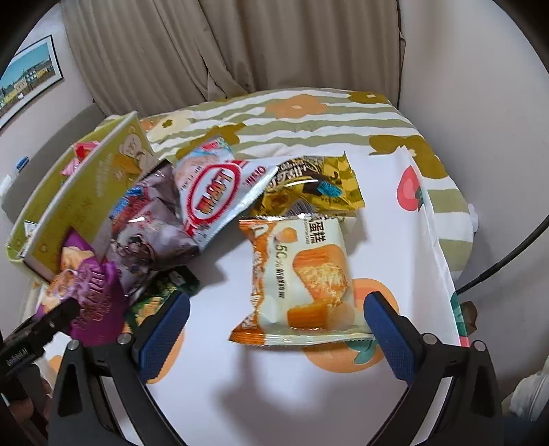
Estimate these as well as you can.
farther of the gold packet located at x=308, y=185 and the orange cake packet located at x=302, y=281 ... gold packet
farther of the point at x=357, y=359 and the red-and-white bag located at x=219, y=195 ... red-and-white bag located at x=219, y=195
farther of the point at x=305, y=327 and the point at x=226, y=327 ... point at x=226, y=327
